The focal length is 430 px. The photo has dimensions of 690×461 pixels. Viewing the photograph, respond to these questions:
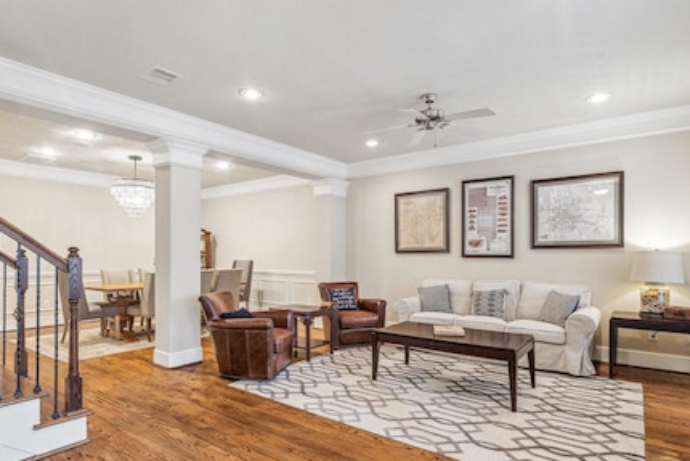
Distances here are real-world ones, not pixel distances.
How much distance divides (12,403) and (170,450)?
3.10 ft

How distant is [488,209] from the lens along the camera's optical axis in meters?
5.73

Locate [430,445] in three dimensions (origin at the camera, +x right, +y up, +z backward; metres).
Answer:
(0.55, -1.39, -2.70)

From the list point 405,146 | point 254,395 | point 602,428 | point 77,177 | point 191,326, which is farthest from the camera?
point 77,177

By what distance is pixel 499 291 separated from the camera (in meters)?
5.12

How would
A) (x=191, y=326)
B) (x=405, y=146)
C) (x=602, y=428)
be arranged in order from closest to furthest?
(x=602, y=428), (x=191, y=326), (x=405, y=146)

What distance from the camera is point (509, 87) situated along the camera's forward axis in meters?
3.98

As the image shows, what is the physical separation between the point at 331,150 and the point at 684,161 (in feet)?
13.1

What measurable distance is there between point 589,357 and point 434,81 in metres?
3.19

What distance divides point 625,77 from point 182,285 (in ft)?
15.1

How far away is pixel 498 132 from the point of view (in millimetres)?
5320

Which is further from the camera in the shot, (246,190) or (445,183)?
(246,190)

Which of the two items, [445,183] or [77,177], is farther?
[77,177]

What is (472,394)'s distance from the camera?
3675 millimetres

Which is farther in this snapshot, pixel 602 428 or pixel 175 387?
pixel 175 387

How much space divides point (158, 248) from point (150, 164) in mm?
2779

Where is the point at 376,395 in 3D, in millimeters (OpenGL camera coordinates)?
(261, -1434, -3629)

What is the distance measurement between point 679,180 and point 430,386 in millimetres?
3371

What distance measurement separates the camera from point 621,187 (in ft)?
16.1

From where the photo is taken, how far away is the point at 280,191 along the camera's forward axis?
8.17 metres

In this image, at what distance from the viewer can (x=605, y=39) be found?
10.3ft

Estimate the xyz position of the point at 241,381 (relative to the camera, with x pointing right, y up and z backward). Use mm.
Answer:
(-1015, -1473, -4041)

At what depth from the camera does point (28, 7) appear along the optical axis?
2.63 metres
